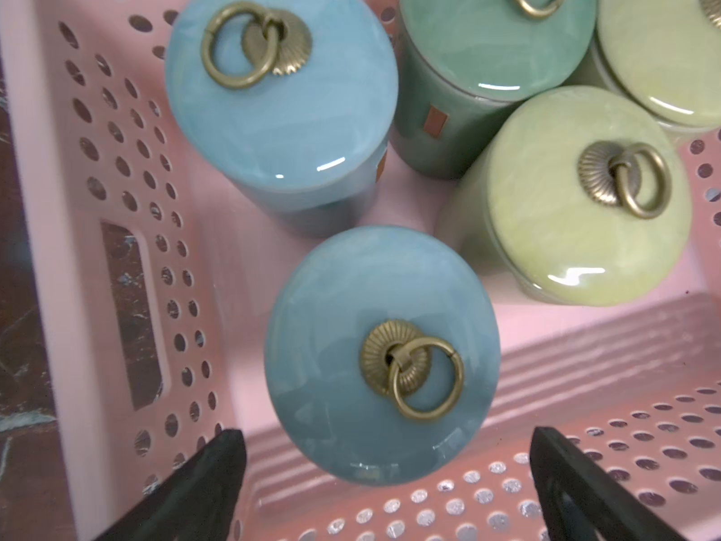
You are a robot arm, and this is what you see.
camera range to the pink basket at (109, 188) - 12.9 centimetres
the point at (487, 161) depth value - 10.8 centimetres
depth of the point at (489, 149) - 11.1 centimetres
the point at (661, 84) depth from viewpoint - 10.6 centimetres
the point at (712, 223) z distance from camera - 17.4 centimetres
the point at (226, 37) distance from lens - 9.8 centimetres
